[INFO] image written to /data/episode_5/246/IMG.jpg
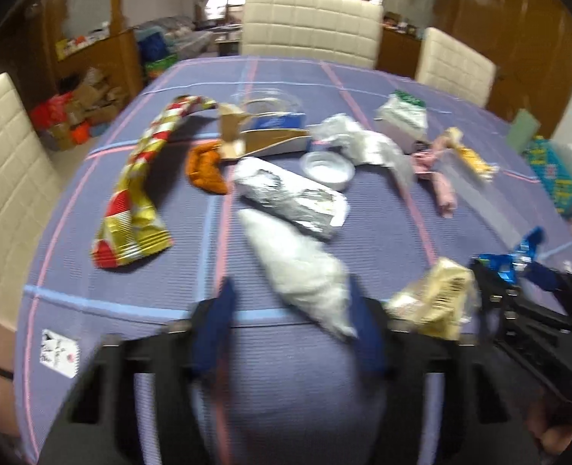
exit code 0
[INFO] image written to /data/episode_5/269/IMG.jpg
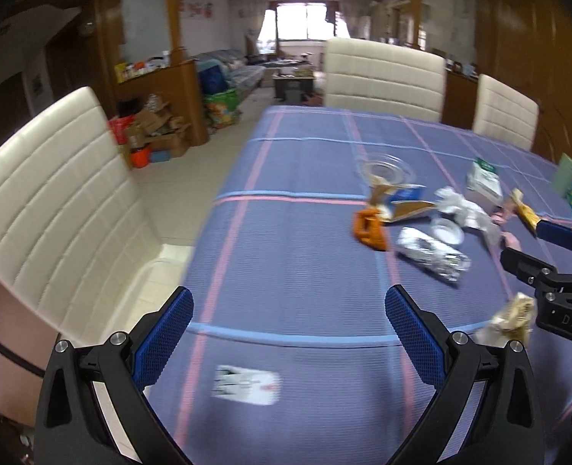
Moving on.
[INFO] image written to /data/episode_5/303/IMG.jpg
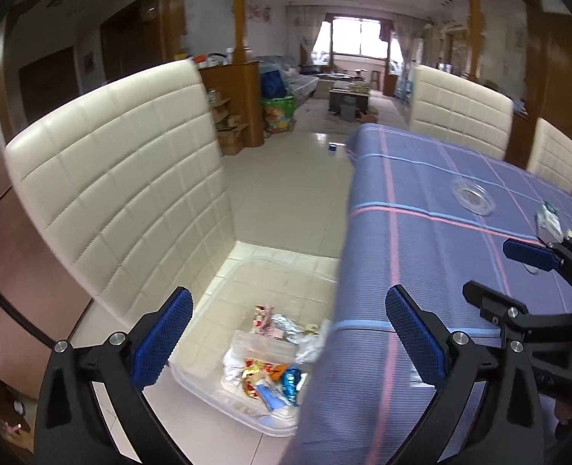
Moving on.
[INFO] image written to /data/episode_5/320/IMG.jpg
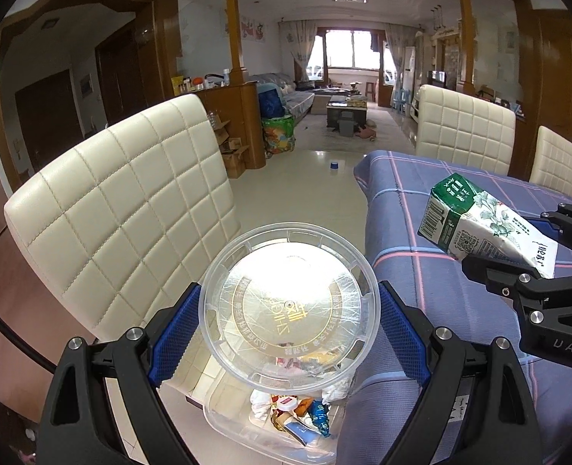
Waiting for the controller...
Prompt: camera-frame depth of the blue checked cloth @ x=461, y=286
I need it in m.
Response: It's 0.228 m away.

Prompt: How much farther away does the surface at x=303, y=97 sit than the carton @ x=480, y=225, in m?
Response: The surface at x=303, y=97 sits 3.682 m further back.

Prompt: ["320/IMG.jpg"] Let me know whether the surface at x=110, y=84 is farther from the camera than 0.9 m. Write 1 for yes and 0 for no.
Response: 1

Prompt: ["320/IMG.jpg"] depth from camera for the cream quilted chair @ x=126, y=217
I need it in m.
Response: 0.264 m.

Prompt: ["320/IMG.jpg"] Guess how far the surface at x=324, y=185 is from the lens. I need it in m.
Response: It's roughly 1.951 m from the lens.

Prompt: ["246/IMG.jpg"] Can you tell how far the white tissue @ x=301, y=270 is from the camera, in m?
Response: 0.113 m or so.

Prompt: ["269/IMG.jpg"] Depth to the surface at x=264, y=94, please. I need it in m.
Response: Roughly 3.331 m from the viewpoint.

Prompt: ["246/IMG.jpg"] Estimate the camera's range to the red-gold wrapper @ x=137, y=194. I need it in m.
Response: That's 0.127 m.

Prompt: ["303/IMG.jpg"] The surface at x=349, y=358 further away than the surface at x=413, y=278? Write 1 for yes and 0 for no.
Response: 0

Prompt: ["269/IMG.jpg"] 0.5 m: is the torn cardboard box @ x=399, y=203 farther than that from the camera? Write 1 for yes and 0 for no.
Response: 0

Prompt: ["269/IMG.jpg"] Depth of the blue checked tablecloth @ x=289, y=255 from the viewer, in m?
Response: About 0.218 m from the camera.

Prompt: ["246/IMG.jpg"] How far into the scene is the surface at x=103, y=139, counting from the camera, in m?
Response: Roughly 0.208 m from the viewpoint.

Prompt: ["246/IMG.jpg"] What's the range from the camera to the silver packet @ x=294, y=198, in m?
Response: About 0.143 m.

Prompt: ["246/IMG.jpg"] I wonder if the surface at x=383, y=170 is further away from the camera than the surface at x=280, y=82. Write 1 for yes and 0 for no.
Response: 0

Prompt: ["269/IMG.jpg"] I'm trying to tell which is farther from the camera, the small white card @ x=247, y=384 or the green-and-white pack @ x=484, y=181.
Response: The green-and-white pack, it's more distant.

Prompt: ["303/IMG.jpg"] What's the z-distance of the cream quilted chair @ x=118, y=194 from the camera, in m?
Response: 0.276 m or so.

